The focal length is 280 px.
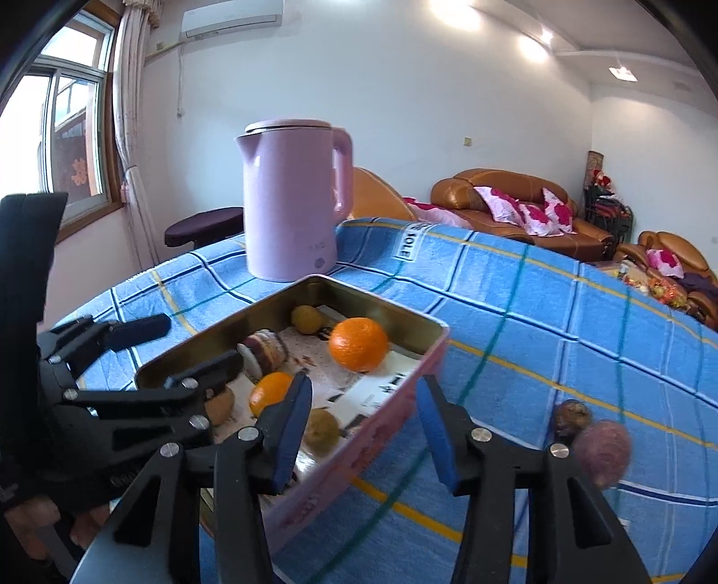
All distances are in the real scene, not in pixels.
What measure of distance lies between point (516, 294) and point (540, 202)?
2807 millimetres

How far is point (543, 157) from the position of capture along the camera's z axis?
2.36m

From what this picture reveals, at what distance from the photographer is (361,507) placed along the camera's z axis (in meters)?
0.13

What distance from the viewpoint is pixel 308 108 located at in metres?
1.66

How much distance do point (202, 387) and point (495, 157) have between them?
119.12 inches

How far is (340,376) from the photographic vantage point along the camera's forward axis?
21.6 centimetres

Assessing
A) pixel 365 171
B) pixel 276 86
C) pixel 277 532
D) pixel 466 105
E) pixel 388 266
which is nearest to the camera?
pixel 277 532

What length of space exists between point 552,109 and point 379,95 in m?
2.30

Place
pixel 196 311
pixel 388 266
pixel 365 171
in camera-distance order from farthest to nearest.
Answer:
pixel 365 171, pixel 388 266, pixel 196 311

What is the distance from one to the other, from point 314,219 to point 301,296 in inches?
4.99

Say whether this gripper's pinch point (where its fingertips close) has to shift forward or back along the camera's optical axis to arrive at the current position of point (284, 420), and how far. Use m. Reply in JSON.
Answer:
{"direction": "back", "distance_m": 0.045}

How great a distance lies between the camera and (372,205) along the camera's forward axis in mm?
1032

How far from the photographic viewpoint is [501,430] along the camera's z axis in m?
0.17

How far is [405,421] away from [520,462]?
0.387ft

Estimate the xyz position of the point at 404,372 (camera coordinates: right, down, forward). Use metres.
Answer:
(0.033, 0.050, 0.213)

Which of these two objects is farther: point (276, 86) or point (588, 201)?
point (588, 201)

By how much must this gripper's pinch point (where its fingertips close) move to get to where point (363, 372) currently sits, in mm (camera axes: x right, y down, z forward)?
(0, 14, 88)

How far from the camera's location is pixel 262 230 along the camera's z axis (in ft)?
1.09

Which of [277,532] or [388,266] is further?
[388,266]

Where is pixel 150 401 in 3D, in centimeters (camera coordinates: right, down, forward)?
(-8.3, 3.6, 8.0)

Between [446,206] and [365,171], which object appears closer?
[365,171]

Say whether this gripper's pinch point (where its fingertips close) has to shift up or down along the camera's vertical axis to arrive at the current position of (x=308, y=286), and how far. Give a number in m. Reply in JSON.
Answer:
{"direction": "up", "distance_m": 0.059}

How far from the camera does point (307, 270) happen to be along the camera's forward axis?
360 millimetres

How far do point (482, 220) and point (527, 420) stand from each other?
1909 millimetres

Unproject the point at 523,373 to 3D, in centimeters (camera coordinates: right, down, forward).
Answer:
(14.3, 5.7, 21.0)

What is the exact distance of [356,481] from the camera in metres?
0.14

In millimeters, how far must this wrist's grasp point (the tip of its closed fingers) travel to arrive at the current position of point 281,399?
65
